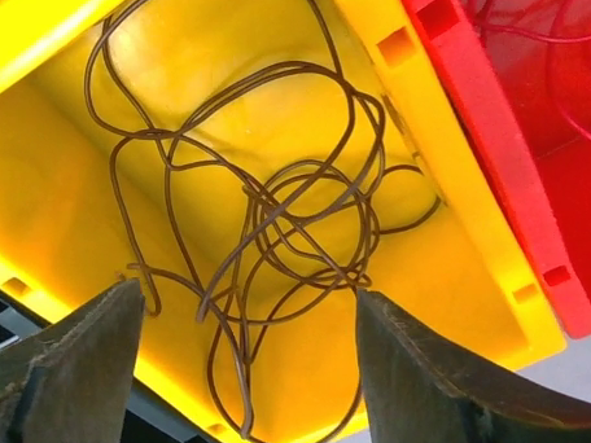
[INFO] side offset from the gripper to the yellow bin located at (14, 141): left: 0.070 m
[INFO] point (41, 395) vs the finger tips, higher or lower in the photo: lower
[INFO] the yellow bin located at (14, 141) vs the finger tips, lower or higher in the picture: higher
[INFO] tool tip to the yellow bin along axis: 0.046 m
